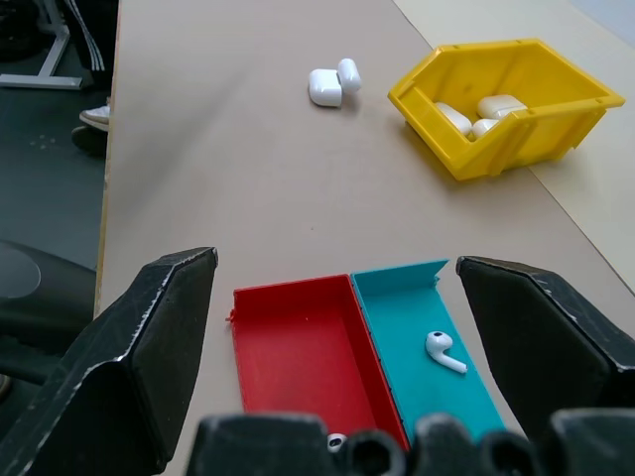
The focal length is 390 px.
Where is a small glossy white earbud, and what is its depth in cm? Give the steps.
Location: (438, 341)
Edge pixels: (432, 332), (453, 370)
Size in pixels = √((453 - 432)² + (370 - 332)²) = 43 px
Actual size ≈ 2.5 cm
Distance from the camera = focal length × actual size / size in pixels = 390 × 2.5 / 43 = 22.7 cm
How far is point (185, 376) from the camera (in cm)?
7.4
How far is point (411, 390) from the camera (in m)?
0.222
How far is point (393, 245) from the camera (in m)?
0.293
